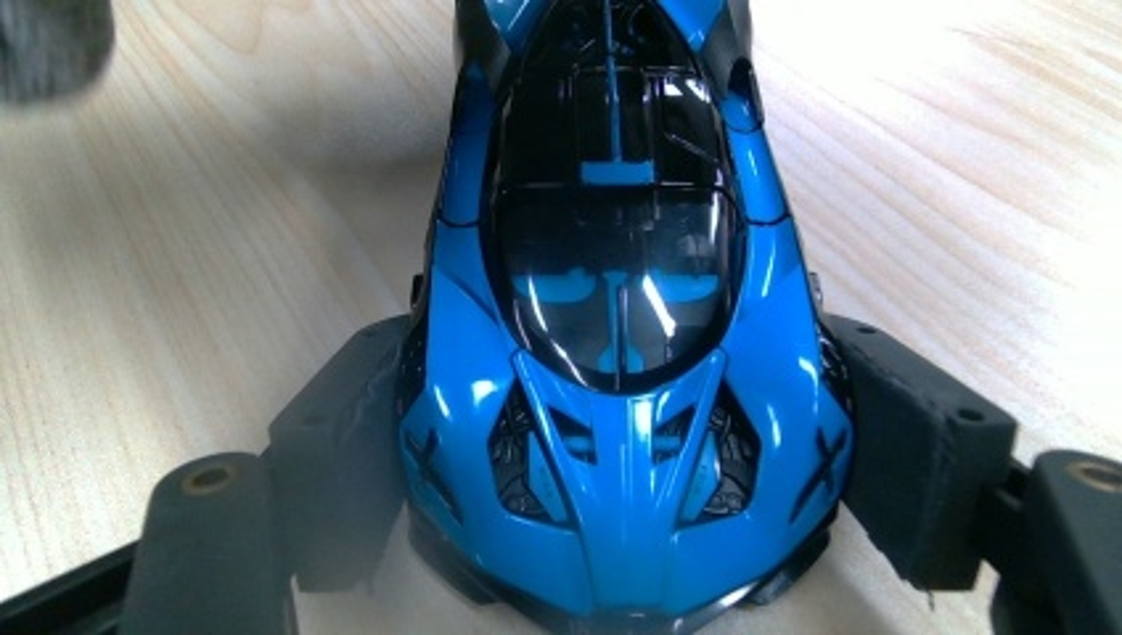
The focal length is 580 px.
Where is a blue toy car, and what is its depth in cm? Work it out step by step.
Position in the image: (625, 429)
Endpoints: (414, 314), (816, 314)
Apparent size = 816 - 414 = 402 px
Actual size ≈ 5.4 cm
Depth = focal length · actual size / apparent size = 580 · 5.4 / 402 = 7.8 cm
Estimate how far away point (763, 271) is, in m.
0.086
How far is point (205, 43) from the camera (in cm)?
16.6
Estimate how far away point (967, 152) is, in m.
0.140
